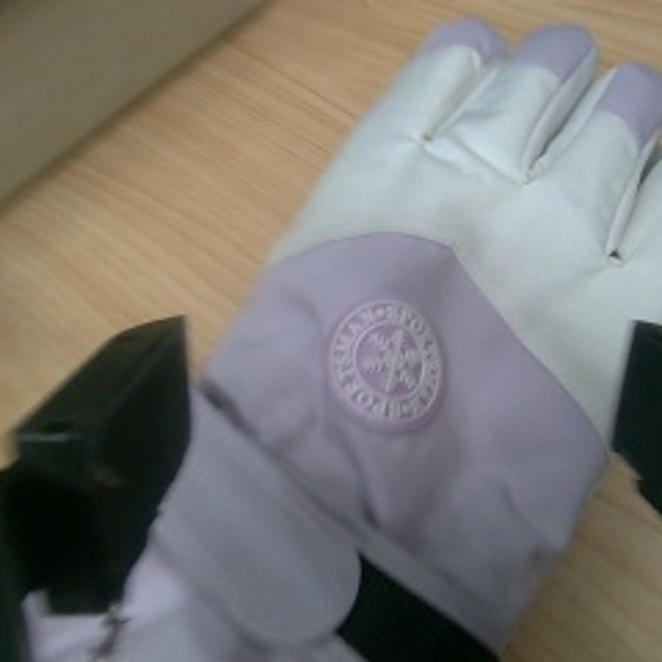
* **camera depth of the glove @ 406,387:** 13 cm
